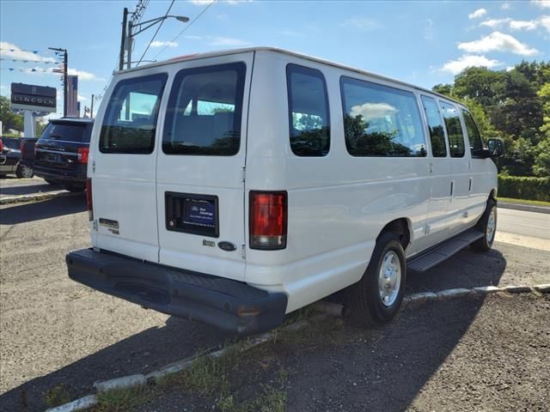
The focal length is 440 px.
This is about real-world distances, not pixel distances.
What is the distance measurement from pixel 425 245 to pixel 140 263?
322 centimetres

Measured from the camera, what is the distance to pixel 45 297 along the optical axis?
5.07 meters

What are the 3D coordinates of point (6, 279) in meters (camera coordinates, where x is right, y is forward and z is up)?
(-3.40, 5.62, -0.93)

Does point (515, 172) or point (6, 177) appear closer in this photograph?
point (6, 177)

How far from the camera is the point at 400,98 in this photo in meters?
4.39

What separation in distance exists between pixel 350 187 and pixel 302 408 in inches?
63.3

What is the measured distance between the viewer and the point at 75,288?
532 centimetres

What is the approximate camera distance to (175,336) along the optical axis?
404 cm

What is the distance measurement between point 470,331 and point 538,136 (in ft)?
137

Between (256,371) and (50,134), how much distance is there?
8.64 m

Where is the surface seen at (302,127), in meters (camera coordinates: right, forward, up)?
(0.19, 3.06, 0.54)

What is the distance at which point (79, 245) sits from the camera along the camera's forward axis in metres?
7.14

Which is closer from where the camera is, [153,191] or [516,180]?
[153,191]

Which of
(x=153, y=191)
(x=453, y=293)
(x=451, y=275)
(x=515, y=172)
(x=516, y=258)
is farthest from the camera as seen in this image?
(x=515, y=172)

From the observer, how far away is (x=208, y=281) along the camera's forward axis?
10.0 feet

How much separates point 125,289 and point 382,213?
2.23m

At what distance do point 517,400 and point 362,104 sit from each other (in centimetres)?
245

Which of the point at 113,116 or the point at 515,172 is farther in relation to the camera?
the point at 515,172

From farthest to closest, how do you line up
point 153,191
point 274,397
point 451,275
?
1. point 451,275
2. point 153,191
3. point 274,397

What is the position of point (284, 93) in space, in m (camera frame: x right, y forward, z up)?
(0.07, 2.96, 0.75)

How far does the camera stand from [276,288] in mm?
2900

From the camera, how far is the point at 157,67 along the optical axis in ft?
11.8

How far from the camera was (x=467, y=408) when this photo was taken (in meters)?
2.85
